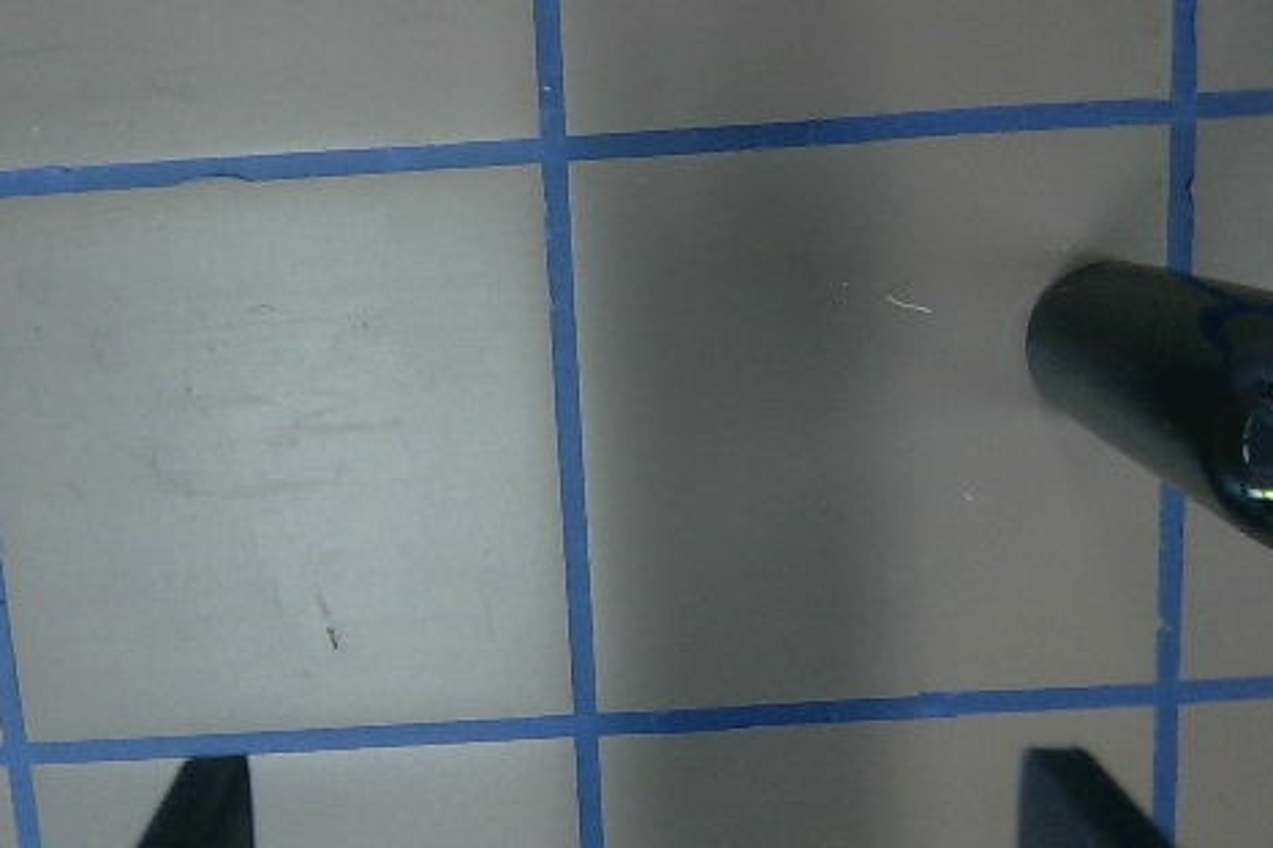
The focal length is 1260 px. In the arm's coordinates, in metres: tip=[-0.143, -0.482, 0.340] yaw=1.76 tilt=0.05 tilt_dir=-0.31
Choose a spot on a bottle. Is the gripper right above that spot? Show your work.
Bottle: pixel (1249, 395)
Spot straight below the gripper: (583, 342)
Error right in the image ≈ 0.179 m
Error up in the image ≈ 0.010 m, after correcting for the viewing angle (in raw pixels, the point is below the landing spot)
Image right, in the arm's axes = (cos(yaw), sin(yaw)) = (cos(1.76), sin(1.76)) = (-0.188, 0.982)
Image up, in the arm's axes = (-sin(yaw), cos(yaw)) = (-0.982, -0.188)
Move = error right * image right + error up * image up = 0.179 * (-0.188, 0.982) + 0.010 * (-0.982, -0.188) = (-0.043, 0.174) m
New position = tip + move = (-0.143, -0.482) + (-0.043, 0.174) = (-0.186, -0.308) m
Length of the move = sqrt((-0.043)^2 + 0.174^2) = 0.179 m
Lined up (within 0.02 m)? 0.179 >= 0.02, so no
